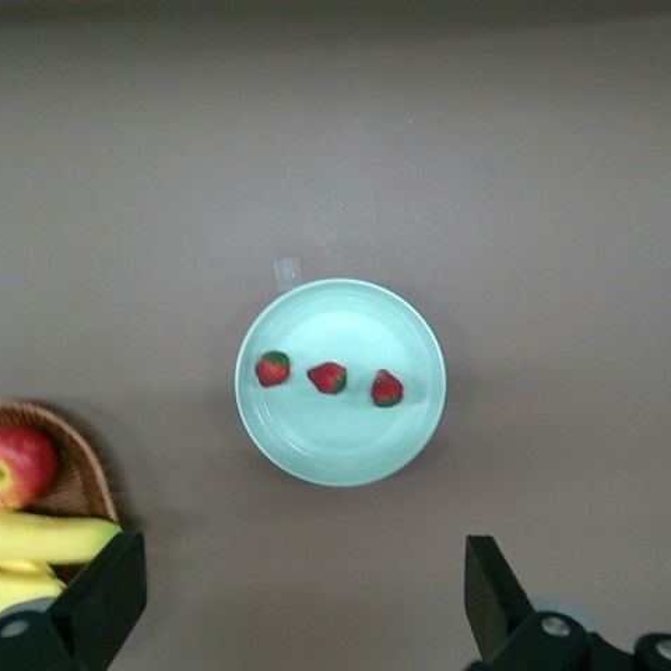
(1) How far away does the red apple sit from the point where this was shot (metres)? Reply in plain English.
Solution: Seen from the camera, the red apple lies at a depth of 0.47 m.
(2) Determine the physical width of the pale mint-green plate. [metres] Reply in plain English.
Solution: The real width of the pale mint-green plate is roughly 0.20 m.
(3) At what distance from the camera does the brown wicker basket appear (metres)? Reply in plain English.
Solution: In camera coordinates, the brown wicker basket has a depth of 0.53 m.
